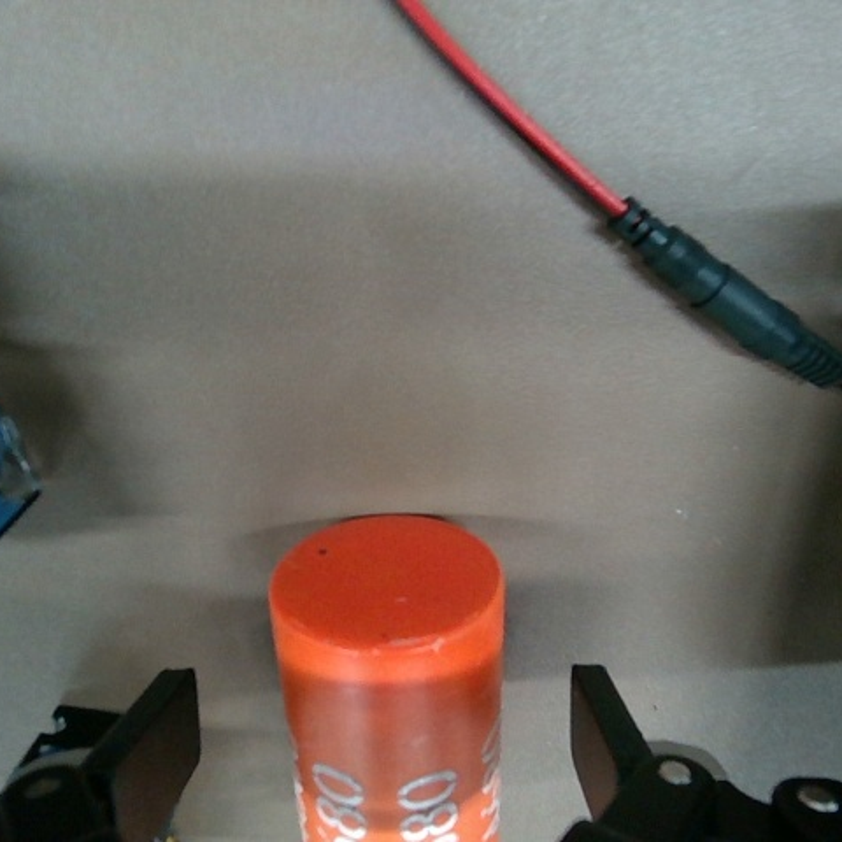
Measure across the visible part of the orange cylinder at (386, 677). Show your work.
Real size ≈ 4.3 cm
Edges: (281, 677), (502, 677)
Size in the image = 502 - 281 = 221 px
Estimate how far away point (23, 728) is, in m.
0.172
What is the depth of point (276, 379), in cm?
14.1
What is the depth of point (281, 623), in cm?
12.5
